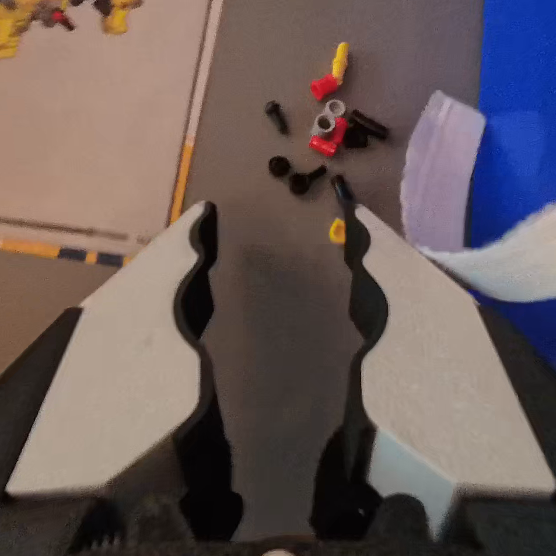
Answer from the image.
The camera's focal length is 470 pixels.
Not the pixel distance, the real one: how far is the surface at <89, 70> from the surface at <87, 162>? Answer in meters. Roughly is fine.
0.04 m
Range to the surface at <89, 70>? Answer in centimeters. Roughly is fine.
17 cm
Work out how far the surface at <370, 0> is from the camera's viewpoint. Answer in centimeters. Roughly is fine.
19 cm
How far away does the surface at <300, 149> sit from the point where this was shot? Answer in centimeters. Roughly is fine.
17 cm
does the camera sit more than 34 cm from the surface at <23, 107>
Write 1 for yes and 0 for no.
0
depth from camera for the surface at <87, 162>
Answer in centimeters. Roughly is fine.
17 cm
